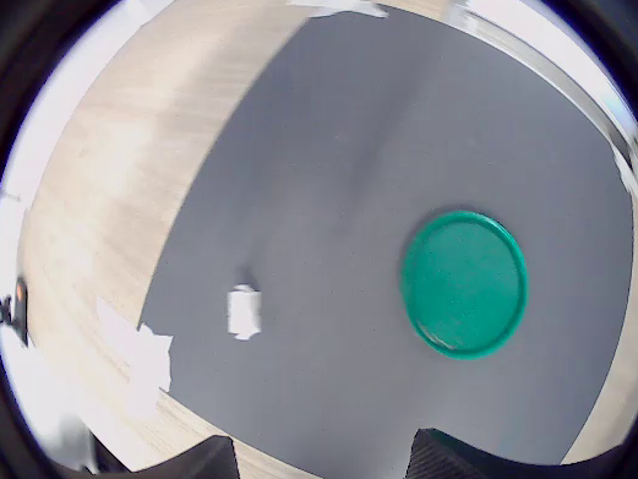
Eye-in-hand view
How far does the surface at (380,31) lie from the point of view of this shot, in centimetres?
Approx. 23.5 centimeters.
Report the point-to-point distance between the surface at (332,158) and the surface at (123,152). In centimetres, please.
Approx. 18.9 centimeters.
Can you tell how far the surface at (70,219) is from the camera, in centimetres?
Approx. 23.9 centimeters.
